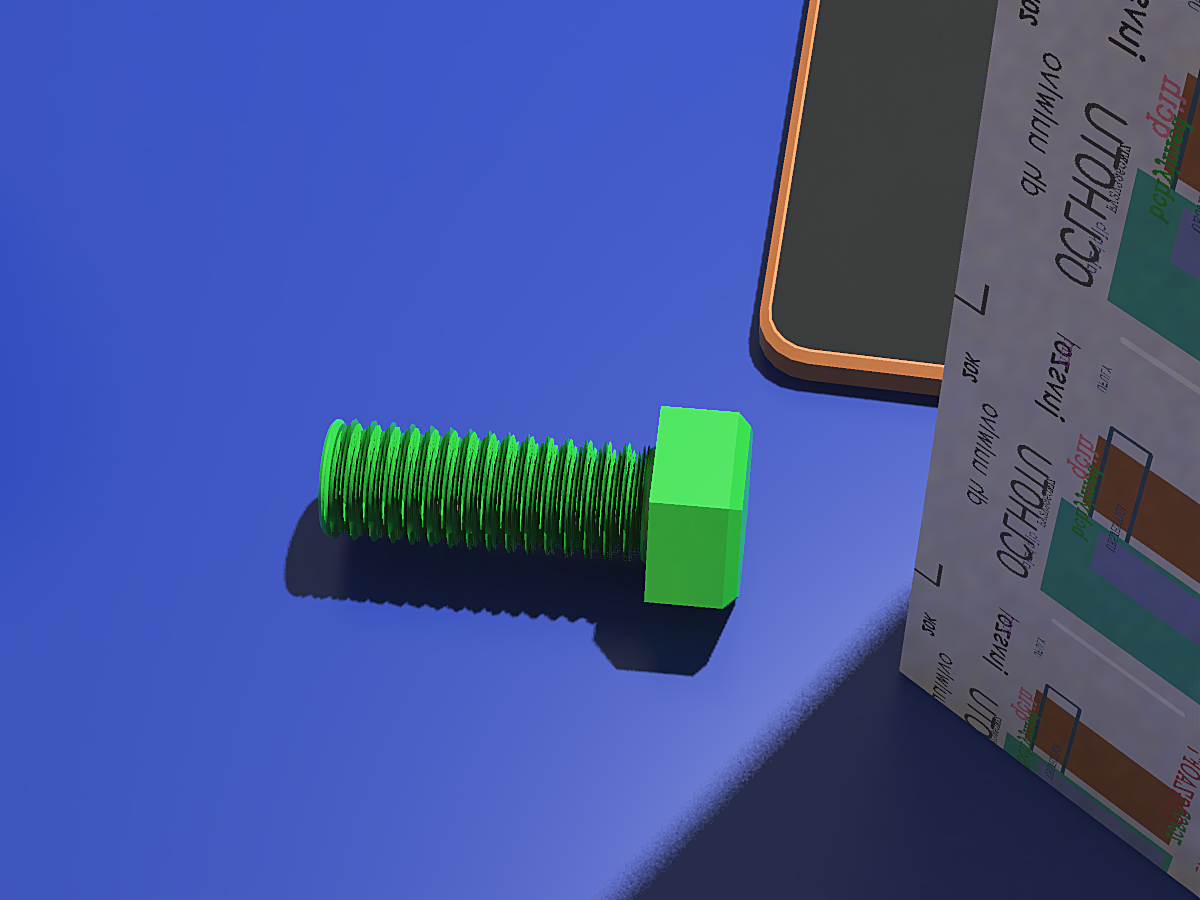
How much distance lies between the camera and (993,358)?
340 mm

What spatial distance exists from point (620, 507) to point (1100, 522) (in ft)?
0.302

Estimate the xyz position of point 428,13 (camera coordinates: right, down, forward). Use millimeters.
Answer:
(-33, -84, 503)

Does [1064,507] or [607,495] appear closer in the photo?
[1064,507]

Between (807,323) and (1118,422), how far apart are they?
127mm

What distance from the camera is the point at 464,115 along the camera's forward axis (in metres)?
0.489

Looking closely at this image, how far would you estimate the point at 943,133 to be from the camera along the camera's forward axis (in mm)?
473

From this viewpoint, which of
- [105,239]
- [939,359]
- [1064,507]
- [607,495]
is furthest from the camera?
[105,239]

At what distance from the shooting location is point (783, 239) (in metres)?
0.461

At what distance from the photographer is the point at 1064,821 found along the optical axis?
1.341 ft

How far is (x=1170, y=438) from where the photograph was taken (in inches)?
12.72

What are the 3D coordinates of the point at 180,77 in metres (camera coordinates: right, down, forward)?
(-0.080, -0.071, 0.496)

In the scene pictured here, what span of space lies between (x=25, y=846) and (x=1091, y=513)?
17.6cm

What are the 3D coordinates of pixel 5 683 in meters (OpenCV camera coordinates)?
(-0.097, 0.038, 0.427)

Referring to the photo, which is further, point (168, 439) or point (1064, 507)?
point (168, 439)

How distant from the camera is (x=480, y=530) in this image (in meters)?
0.424

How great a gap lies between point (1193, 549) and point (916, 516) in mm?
106

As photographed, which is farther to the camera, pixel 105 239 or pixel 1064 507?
pixel 105 239

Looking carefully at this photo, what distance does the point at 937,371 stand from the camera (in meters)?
0.446

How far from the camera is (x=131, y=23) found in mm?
504

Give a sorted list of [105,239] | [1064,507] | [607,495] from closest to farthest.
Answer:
[1064,507]
[607,495]
[105,239]

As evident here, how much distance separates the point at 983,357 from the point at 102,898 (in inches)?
6.48

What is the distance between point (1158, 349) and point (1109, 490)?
0.110 ft
